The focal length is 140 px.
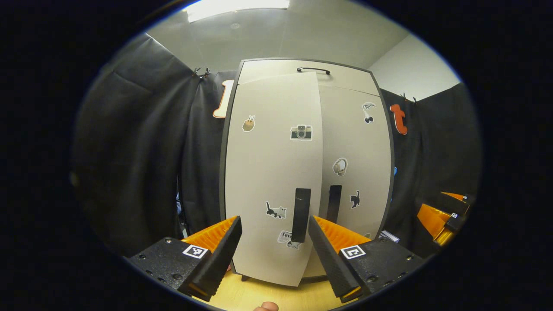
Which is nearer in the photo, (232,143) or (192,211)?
(232,143)

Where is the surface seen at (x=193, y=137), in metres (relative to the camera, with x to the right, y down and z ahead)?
(-0.498, -0.138, 0.711)

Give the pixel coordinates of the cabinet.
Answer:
(309, 173)

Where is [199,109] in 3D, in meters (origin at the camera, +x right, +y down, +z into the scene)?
(-0.497, -0.350, 0.739)

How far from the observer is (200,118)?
73.5cm

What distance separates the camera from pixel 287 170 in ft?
0.82

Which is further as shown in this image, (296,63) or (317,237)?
(296,63)

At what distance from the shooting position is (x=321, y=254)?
8.2 centimetres

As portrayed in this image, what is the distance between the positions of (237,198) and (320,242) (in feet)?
0.75

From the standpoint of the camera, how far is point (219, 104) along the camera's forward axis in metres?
0.71

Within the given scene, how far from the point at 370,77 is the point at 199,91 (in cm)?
100.5

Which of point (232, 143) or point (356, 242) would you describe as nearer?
point (356, 242)

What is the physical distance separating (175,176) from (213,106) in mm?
534

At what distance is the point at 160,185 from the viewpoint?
0.49 m

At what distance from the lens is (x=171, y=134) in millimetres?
572

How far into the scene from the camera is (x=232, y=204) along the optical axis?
0.939 ft

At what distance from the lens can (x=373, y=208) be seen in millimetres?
305

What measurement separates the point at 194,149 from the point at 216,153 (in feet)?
0.47
